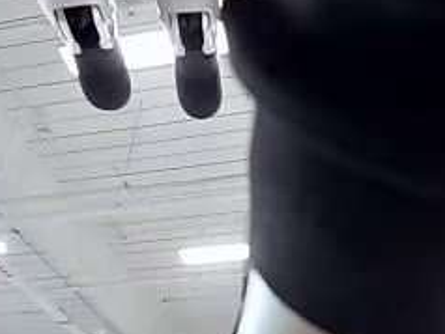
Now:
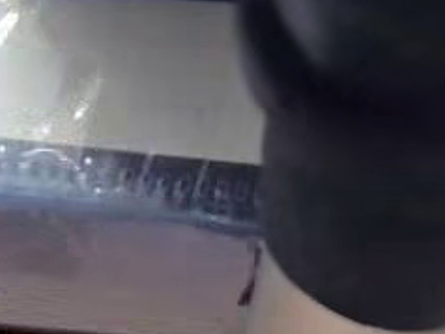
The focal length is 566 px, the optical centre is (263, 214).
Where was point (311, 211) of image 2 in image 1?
on the gripper
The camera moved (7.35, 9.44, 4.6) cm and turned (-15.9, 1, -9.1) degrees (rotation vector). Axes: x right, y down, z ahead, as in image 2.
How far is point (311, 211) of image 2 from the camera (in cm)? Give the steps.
Match in image 1: it moves with the camera, so can't triangulate
Depth ~ 6.6 cm
